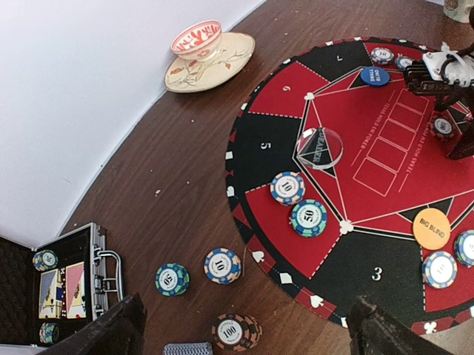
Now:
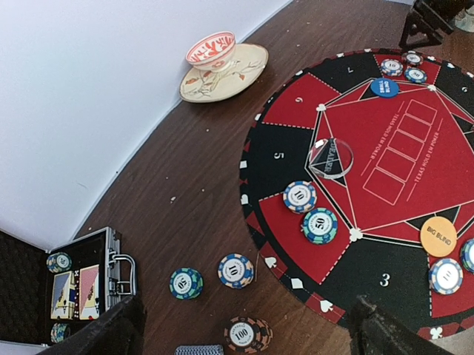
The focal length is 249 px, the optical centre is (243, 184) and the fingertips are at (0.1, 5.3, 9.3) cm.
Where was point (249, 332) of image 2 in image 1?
[237, 330]
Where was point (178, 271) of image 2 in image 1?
[163, 267]
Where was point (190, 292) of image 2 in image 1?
[176, 288]
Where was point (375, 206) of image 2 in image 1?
[366, 198]
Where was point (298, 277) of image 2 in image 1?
[287, 272]
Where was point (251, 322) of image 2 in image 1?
[239, 319]
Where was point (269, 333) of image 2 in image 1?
[258, 330]
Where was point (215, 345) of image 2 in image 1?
[204, 343]
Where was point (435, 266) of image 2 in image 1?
[429, 259]
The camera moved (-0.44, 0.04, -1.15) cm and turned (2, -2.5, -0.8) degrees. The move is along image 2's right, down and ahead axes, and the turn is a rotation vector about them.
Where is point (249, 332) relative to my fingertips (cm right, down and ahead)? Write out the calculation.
Match in image 1: (237, 330)
Lens distortion: too large to triangulate
Depth by eye: about 22.7 cm
Right of the camera: about 0.5 cm
Down from the camera: about 15.3 cm
Offset = (right, down, depth) - fingertips = (0.5, 15.3, 22.7) - (0.1, 5.3, 9.3) = (0.4, 10.0, 13.4) cm
Is that point where the fingertips would close? no
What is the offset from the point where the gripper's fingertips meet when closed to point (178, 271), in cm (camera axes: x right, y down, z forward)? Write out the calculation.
Match in image 1: (163, 267)
Lens distortion: small
With the camera's turn undone = (163, 267) rotated by (-2, 2.5, 0.8) degrees = (173, 275)
Shift in x = 173 - 178 = -5 px, too small to triangulate
Depth by eye: about 30.2 cm
Right of the camera: about -8.5 cm
Down from the camera: about 11.3 cm
Offset = (right, down, depth) - fingertips = (-8.5, 11.3, 30.2) - (0.1, 5.3, 9.3) = (-8.6, 6.0, 20.9) cm
Is that point where the fingertips would close? no
